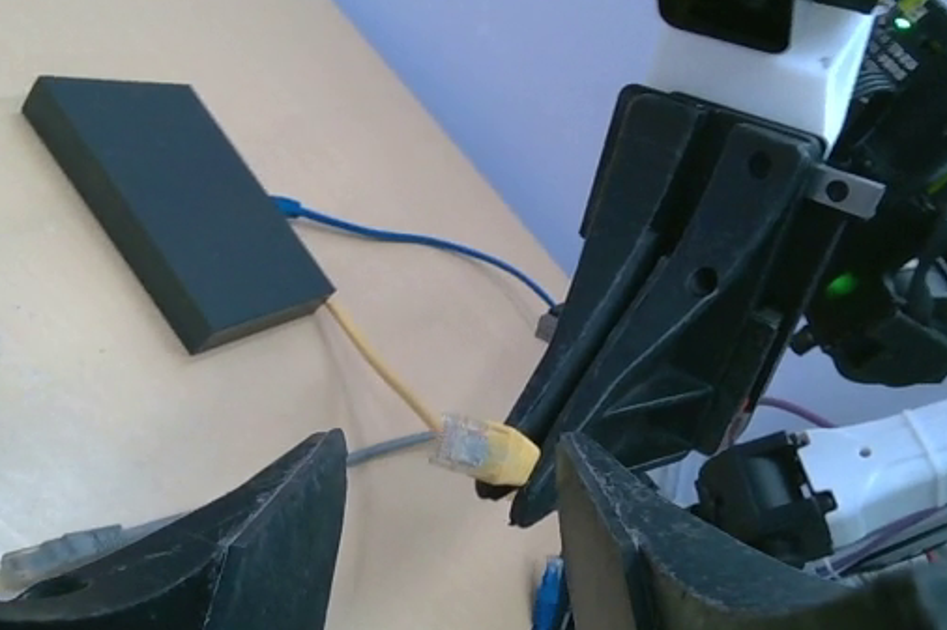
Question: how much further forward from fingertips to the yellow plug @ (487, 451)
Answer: 1 centimeter

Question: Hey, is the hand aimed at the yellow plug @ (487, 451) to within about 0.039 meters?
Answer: yes

